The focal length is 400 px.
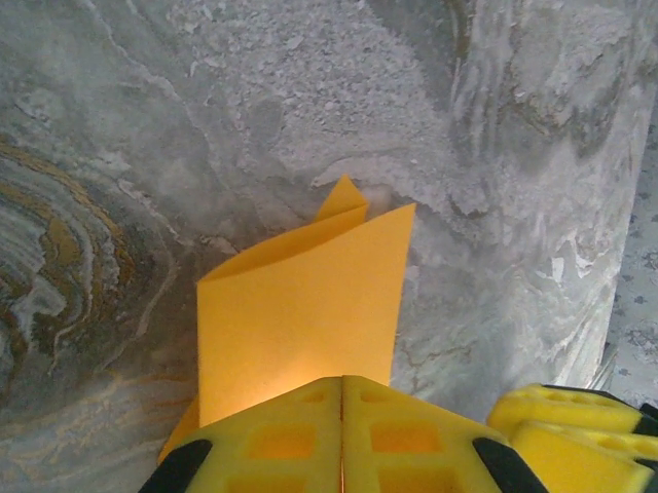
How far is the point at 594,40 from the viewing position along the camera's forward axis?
266mm

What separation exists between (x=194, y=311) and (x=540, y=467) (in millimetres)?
127

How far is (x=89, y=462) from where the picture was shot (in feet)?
0.31

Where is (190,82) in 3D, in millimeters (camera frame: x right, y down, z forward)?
(-33, -38, 93)

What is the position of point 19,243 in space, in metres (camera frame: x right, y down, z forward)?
(-0.061, -0.001, 0.077)

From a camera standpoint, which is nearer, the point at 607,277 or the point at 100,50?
the point at 100,50

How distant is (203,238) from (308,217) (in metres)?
0.04

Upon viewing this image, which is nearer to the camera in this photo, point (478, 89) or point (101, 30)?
point (101, 30)

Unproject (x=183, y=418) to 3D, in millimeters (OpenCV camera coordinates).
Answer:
(-41, 47, 110)

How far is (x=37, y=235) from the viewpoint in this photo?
7.9 centimetres

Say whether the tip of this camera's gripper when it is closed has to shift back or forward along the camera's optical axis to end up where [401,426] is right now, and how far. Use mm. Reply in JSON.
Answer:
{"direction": "back", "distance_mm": 23}

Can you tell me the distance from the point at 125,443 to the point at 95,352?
27 mm

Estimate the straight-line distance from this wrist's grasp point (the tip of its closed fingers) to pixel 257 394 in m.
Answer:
0.03

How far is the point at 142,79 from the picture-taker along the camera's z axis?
8.6cm

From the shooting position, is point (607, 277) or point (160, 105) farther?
point (607, 277)

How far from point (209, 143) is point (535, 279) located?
0.25m

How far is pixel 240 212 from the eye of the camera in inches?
4.30

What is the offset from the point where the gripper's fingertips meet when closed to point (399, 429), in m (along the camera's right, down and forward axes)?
(0.010, -0.003, -0.022)

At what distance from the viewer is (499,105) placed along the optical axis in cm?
19.5

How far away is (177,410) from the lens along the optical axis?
4.27 inches

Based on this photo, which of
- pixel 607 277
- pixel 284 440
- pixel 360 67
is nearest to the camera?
pixel 284 440

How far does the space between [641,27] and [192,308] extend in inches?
16.43

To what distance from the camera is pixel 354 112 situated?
130 mm

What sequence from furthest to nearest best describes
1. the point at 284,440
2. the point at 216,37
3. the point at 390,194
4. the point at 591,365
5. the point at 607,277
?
the point at 591,365
the point at 607,277
the point at 390,194
the point at 216,37
the point at 284,440

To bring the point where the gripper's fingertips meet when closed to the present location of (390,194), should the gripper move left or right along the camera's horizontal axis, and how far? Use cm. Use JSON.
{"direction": "right", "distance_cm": 2.0}

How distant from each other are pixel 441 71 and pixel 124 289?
13.7 cm

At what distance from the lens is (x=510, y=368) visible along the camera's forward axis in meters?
0.28
